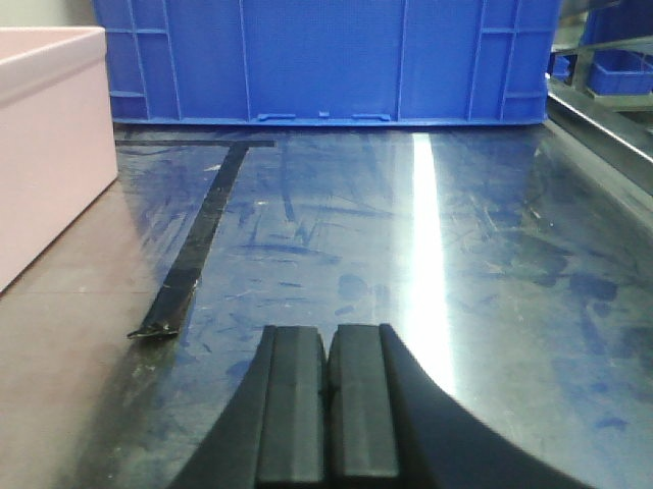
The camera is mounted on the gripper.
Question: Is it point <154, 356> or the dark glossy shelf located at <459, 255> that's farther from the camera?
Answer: The dark glossy shelf located at <459, 255>.

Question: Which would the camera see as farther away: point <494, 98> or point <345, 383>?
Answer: Point <494, 98>.

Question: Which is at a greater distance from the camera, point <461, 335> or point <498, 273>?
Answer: Point <498, 273>.

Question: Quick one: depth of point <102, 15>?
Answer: 17.6 inches.

